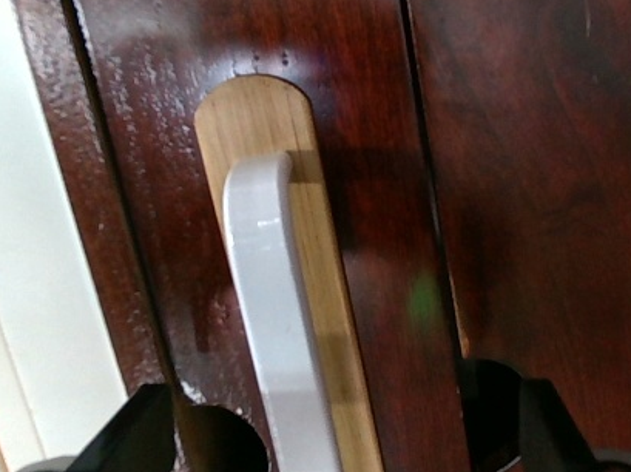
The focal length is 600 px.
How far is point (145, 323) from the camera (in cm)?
16.5
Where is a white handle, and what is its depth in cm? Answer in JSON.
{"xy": [263, 253], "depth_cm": 12.8}
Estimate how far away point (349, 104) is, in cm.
15.4
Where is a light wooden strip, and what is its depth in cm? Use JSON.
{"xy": [259, 114], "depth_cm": 15.0}
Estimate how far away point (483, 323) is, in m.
0.170
